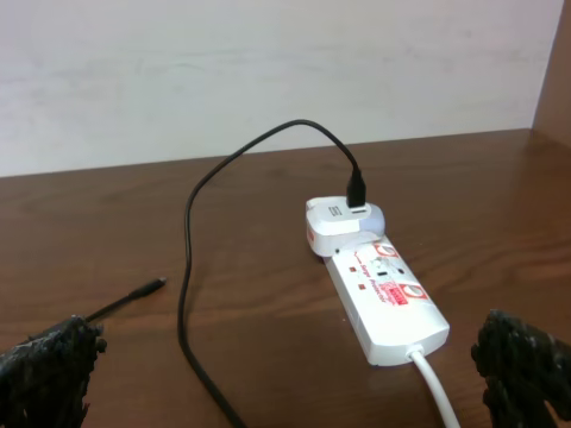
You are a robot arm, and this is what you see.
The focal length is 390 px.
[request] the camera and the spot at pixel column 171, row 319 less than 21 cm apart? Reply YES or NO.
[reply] NO
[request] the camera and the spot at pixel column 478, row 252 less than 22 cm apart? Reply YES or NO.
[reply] NO
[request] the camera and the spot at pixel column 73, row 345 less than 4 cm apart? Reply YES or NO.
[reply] NO
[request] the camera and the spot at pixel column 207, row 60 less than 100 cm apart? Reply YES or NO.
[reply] YES
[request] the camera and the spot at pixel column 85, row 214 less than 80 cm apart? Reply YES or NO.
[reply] YES
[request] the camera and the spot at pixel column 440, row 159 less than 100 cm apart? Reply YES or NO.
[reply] YES
